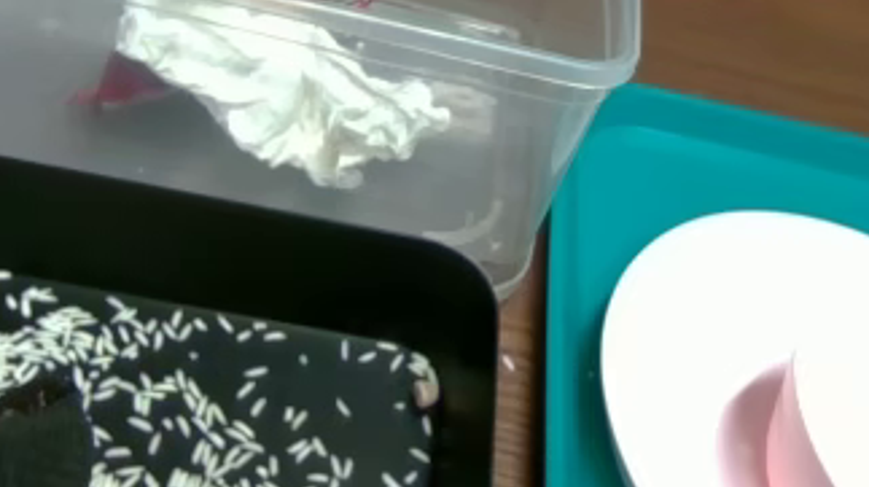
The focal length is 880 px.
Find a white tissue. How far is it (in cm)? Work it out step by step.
Pixel: (321, 117)
Opposite edges: (128, 6), (407, 156)
Size in pixels = √((407 − 128)² + (156 − 6)²) = 317 px
Actual size ≈ 9.3 cm
Depth = focal length × actual size ÷ size in pixels = 880 × 9.3 ÷ 317 = 25.8 cm
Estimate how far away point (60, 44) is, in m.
0.258
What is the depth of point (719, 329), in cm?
31.2
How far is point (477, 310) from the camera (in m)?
0.263
